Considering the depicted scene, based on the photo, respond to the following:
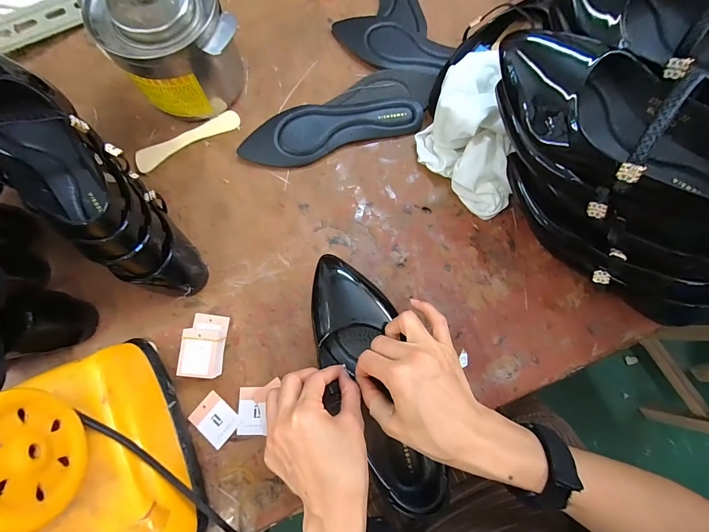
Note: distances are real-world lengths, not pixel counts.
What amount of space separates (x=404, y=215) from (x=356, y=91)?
0.182 m

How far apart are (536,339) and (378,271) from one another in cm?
19.7

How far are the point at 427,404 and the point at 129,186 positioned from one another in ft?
1.151

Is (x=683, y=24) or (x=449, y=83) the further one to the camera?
(x=449, y=83)

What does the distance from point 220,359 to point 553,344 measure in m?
0.378

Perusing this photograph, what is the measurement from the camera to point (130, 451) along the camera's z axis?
291 mm

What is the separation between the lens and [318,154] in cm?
43.1

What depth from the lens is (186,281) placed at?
0.363 m

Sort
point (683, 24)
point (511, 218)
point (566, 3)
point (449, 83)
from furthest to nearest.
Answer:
point (511, 218)
point (449, 83)
point (566, 3)
point (683, 24)

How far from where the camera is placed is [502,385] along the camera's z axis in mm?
373

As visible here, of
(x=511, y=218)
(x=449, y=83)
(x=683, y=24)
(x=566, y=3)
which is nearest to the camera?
(x=683, y=24)

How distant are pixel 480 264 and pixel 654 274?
0.164m

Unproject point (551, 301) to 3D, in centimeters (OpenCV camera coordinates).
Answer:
(23.3, 4.2, 39.2)

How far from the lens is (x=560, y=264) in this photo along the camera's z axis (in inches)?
15.75

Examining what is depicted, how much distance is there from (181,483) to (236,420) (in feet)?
0.234

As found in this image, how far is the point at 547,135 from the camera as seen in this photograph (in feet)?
1.014

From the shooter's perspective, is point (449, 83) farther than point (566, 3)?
Yes

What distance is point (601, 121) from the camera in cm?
29.9

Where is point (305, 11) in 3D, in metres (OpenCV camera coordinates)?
(-0.071, -0.370, 0.483)

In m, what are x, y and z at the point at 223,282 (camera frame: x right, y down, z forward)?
(-0.158, 0.020, 0.399)

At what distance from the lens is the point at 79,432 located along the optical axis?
0.872 feet

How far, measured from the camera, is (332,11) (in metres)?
0.478
